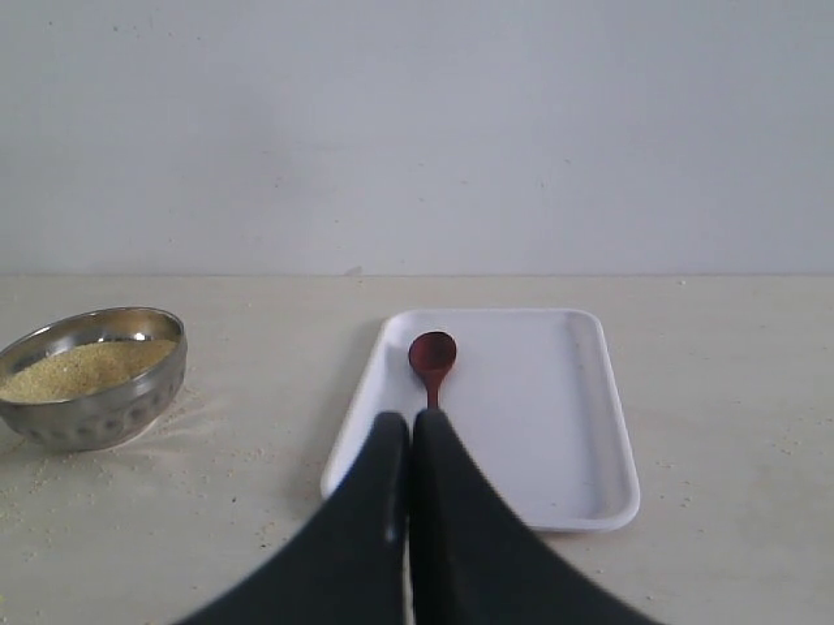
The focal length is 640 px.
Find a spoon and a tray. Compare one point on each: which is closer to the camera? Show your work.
Spoon: pixel (433, 356), depth ~ 53.6 cm
Tray: pixel (547, 417), depth ~ 47.1 cm
Depths: 47.1 < 53.6
Closer to the camera: tray
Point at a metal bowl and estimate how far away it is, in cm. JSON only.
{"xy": [91, 397], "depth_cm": 42.7}
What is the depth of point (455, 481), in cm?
9.0
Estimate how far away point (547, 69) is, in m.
0.579
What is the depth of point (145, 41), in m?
0.634
